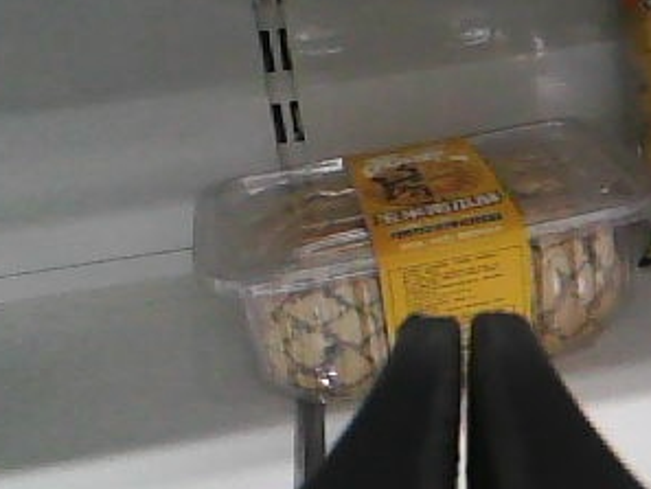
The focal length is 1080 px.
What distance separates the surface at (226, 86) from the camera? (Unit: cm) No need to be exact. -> 70 cm.
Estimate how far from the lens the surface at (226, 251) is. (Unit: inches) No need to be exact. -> 22 in or so.
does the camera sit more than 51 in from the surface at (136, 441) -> No
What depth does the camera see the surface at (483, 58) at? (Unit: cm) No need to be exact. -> Close to 69 cm.
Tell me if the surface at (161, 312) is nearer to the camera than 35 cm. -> No
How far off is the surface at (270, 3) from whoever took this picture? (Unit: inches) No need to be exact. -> Roughly 27 in.
